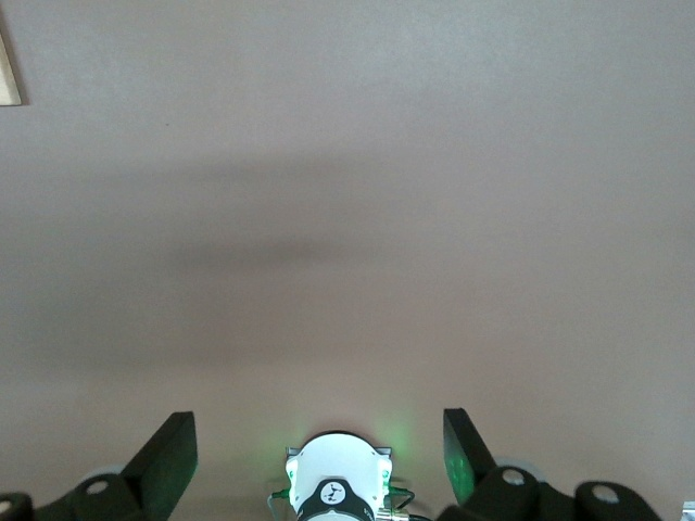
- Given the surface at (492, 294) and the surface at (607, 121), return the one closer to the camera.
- In the depth comparison of the surface at (492, 294) and the surface at (607, 121), the closer one is the surface at (607, 121).
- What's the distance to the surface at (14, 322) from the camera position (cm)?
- The scene depth at the surface at (14, 322) is 66.0 cm.
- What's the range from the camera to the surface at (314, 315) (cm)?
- The surface at (314, 315) lies at roughly 64.4 cm from the camera.
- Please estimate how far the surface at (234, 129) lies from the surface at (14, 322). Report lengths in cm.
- The Euclidean distance from the surface at (234, 129) to the surface at (14, 322) measures 48.0 cm.
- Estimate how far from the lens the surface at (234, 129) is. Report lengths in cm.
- The depth of the surface at (234, 129) is 54.6 cm.
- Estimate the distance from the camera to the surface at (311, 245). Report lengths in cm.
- From the look of it, the surface at (311, 245) is 60.3 cm from the camera.
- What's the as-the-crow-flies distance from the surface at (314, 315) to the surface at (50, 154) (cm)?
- A straight line from the surface at (314, 315) to the surface at (50, 154) would be 42.5 cm long.
